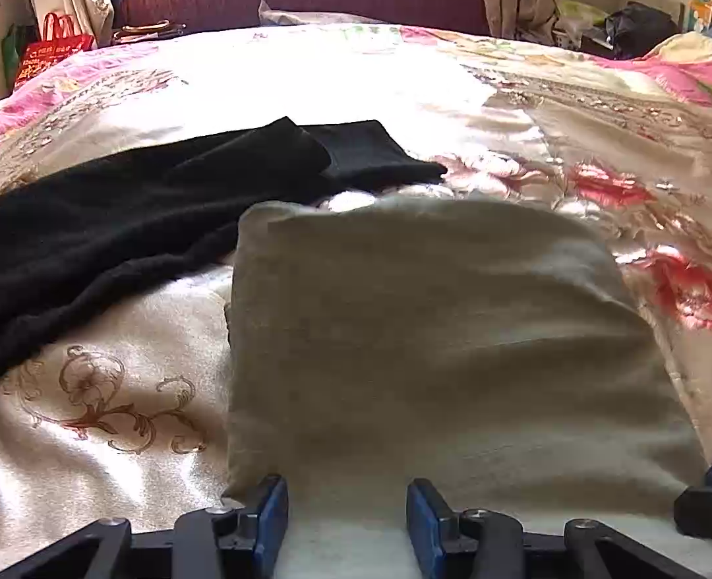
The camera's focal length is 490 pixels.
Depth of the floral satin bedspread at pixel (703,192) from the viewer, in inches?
About 17.9 in.
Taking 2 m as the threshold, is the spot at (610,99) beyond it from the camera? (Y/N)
N
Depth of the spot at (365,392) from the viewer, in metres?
The spot at (365,392) sits about 0.167 m away.
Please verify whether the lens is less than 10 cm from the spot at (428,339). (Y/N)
N
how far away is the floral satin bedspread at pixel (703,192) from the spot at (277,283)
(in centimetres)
Straight line: 51.0 cm.
